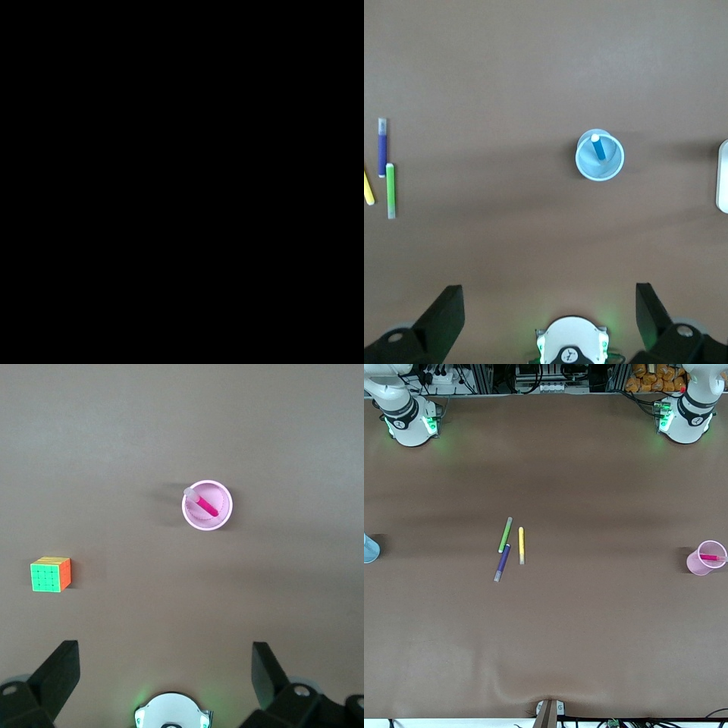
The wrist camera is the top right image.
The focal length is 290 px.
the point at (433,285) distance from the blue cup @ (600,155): 53.5 centimeters
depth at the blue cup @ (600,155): 59.0 centimeters
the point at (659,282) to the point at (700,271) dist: 10.2 centimeters
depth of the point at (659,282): 69.9 centimeters
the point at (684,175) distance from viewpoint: 62.5 centimeters
